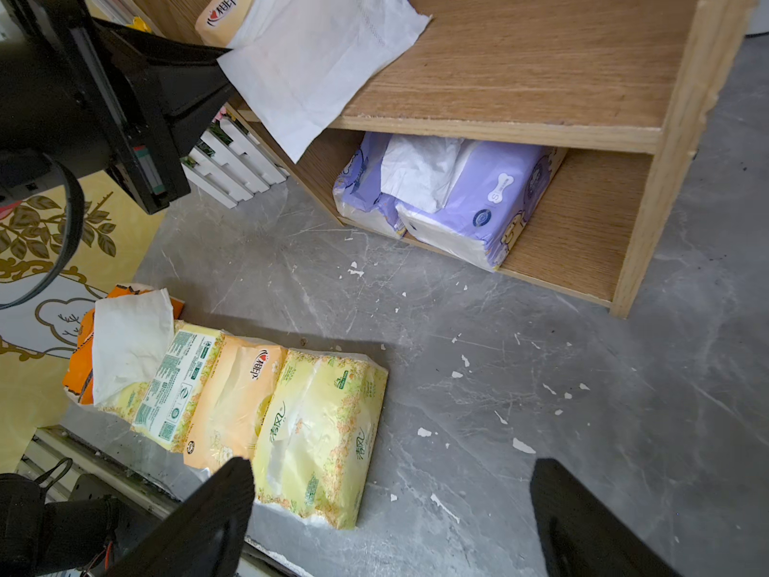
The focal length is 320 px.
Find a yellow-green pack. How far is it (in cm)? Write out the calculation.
Pixel: (310, 463)
Endpoints: (264, 420), (372, 447)
Size in the image = √((372 − 264)² + (447 − 420)²) = 111 px
Real size ≈ 9.6 cm
Distance from the camera = focal length × real size ÷ size in the image = 320 × 9.6 ÷ 111 = 27.7 cm
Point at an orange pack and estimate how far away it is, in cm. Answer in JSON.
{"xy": [76, 381], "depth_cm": 41.0}
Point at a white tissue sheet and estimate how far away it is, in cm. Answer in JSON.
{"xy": [134, 321], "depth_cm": 39.9}
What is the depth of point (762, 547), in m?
0.179
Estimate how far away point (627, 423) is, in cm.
22.4
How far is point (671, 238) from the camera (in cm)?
25.5
